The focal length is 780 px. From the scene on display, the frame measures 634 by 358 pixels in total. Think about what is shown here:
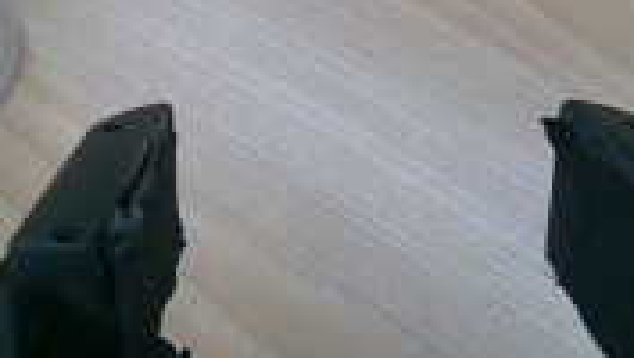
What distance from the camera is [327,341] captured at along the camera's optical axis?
164mm

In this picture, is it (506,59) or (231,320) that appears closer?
(231,320)

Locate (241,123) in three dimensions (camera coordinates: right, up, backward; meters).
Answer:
(-0.018, 0.013, -0.186)

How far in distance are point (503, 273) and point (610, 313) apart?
80mm

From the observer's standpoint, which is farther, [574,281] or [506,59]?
[506,59]

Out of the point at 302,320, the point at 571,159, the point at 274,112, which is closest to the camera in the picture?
the point at 571,159

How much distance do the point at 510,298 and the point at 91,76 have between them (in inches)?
4.43

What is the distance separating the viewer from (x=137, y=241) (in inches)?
3.15

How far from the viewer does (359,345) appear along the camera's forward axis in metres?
0.163

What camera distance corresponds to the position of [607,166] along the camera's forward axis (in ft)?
0.286

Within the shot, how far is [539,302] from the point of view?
165 millimetres

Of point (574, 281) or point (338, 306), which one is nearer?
point (574, 281)

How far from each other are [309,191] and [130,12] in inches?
2.77

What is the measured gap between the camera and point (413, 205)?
6.88 inches

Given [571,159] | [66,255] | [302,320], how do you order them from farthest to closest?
[302,320] > [571,159] > [66,255]

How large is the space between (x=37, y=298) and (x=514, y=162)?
12.8cm

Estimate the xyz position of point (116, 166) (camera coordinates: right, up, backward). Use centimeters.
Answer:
(-2.2, 0.1, -8.6)

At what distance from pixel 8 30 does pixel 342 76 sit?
0.083m

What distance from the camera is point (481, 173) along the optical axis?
0.580 feet

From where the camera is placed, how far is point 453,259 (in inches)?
6.66

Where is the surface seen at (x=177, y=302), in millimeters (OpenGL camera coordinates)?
(-30, -26, -169)

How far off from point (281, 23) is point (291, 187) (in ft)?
0.150

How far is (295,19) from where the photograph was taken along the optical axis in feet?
0.645
